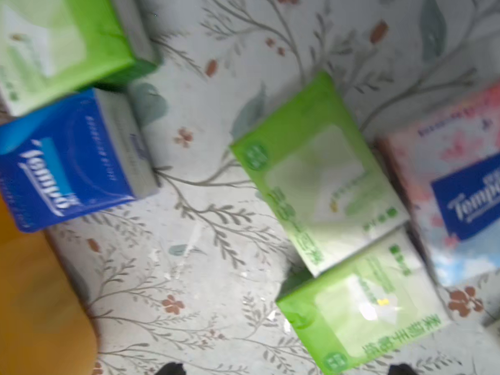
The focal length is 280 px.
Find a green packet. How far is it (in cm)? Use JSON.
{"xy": [361, 310], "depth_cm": 14.4}
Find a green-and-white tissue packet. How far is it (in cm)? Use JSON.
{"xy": [310, 165], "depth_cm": 13.0}
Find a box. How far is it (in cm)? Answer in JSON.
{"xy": [56, 31], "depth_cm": 12.7}
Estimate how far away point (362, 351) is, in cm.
15.0
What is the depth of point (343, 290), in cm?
14.3
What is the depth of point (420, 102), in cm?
14.6
